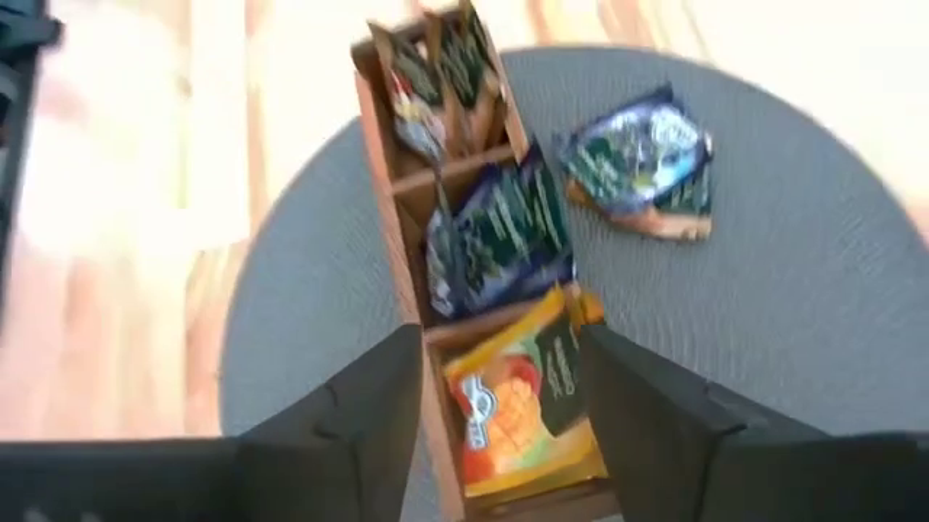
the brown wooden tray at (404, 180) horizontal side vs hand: left
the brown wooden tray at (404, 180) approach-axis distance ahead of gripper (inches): 5.4
